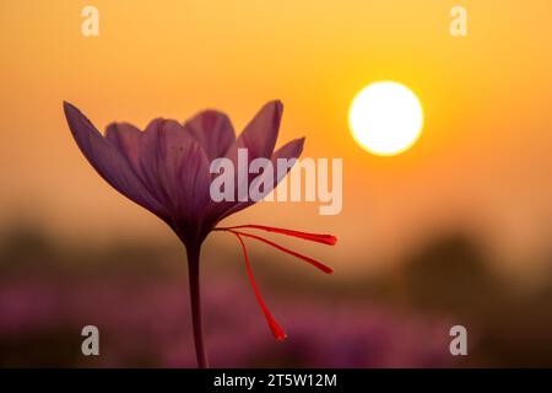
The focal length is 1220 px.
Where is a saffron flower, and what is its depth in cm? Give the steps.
Position in the image: (187, 182)
Opposite edges: (64, 103), (331, 270)
Size in the image = √((331 − 64)² + (270 − 103)²) = 315 px
Actual size ≈ 6.4 cm
Distance from the camera = focal length × actual size ÷ size in the image = 1220 × 6.4 ÷ 315 = 24.8 cm
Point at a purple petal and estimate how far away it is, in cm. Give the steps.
Position in the image: (109, 161)
Opposite edges: (64, 102), (161, 216)
Size in the image = √((161 − 64)² + (216 − 102)²) = 150 px
Actual size ≈ 3.0 cm
Distance from the camera = focal length × actual size ÷ size in the image = 1220 × 3.0 ÷ 150 = 24.4 cm
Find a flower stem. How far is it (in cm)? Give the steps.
Position in the image: (196, 305)
Opposite edges: (191, 247), (201, 367)
Size in the image = √((201 − 191)² + (367 − 247)²) = 120 px
Actual size ≈ 2.3 cm
Distance from the camera = focal length × actual size ÷ size in the image = 1220 × 2.3 ÷ 120 = 23.4 cm
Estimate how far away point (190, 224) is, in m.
0.247
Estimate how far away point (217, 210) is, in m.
0.250
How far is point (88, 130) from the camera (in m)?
0.242
